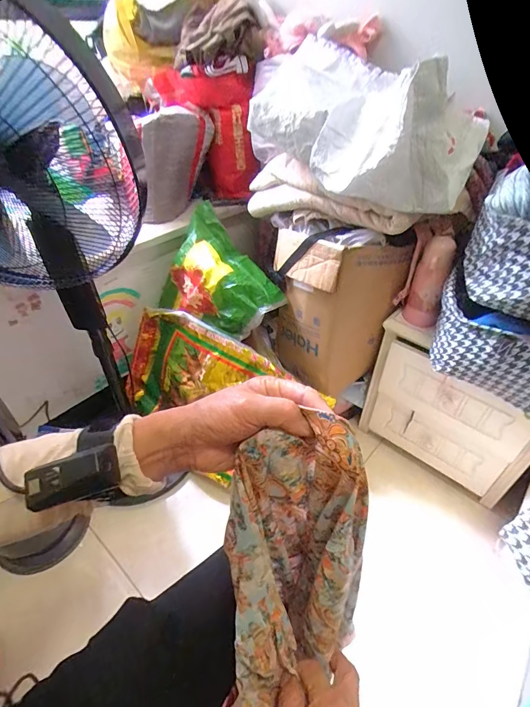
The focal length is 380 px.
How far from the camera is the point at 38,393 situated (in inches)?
49.46

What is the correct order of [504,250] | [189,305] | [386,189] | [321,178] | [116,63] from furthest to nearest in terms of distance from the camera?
[116,63] > [189,305] > [321,178] > [386,189] > [504,250]

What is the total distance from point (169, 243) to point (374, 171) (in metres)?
0.692

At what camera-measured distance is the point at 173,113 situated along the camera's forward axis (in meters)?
1.099

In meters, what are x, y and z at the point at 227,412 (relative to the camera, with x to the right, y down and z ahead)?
(-0.030, 0.047, 0.300)

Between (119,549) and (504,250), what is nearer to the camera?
(504,250)

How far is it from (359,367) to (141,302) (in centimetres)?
71.8

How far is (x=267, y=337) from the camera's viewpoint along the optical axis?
1.351 meters

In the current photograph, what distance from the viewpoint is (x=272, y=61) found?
43.21 inches

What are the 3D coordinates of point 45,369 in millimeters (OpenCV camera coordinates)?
(-694, 50, 1188)

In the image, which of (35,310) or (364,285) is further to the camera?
(35,310)

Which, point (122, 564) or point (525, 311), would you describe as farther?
point (122, 564)

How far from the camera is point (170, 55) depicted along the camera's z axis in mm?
1279

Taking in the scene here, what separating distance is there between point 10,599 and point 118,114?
3.722 ft

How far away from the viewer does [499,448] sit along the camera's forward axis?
94.3 cm

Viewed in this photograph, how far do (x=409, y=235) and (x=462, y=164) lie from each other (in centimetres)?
18.0

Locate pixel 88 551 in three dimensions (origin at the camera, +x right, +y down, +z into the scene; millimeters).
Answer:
(-485, 546, 1036)

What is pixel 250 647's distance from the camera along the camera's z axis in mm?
343

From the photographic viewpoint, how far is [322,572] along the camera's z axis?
0.324 meters

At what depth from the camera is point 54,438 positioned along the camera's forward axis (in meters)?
0.337

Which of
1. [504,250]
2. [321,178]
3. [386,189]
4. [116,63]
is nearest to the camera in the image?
[504,250]

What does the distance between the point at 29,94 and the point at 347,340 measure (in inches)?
33.05

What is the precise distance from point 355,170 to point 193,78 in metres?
0.740
